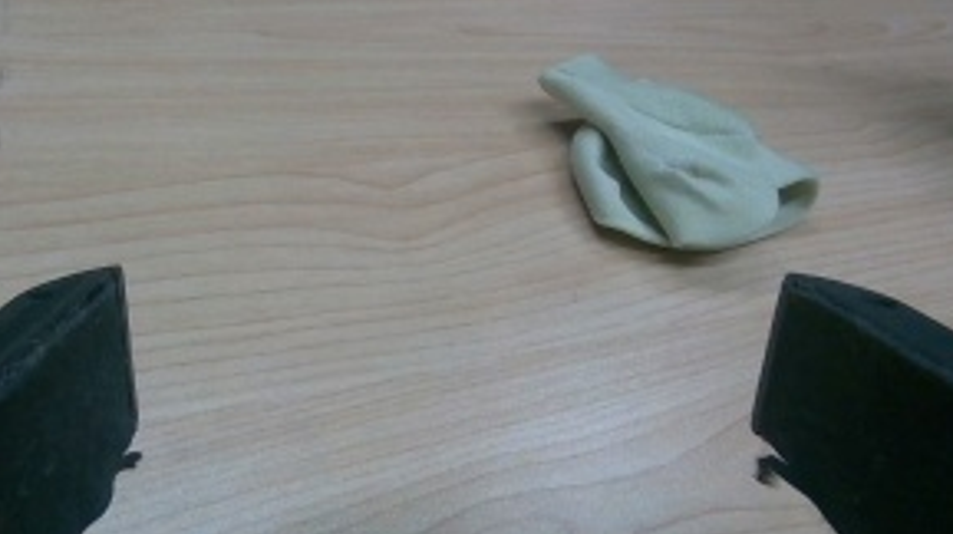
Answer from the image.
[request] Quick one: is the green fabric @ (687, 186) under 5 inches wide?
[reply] yep
